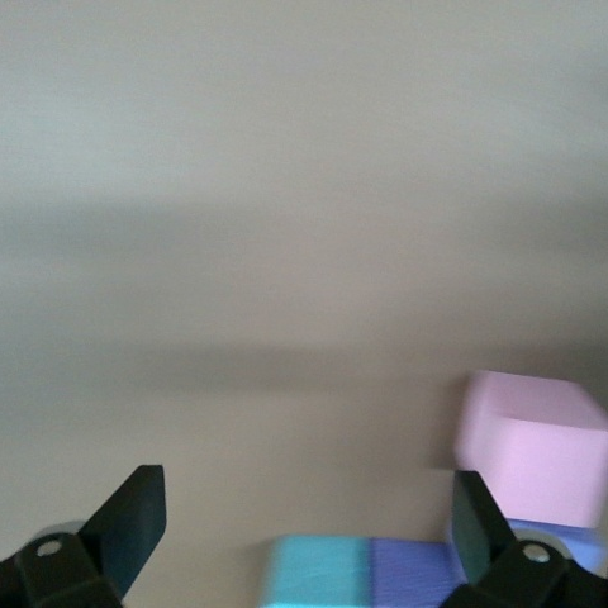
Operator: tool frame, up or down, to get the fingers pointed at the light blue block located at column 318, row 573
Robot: down
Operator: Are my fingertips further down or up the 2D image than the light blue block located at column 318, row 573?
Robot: up
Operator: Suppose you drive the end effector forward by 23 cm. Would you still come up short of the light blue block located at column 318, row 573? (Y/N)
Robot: N
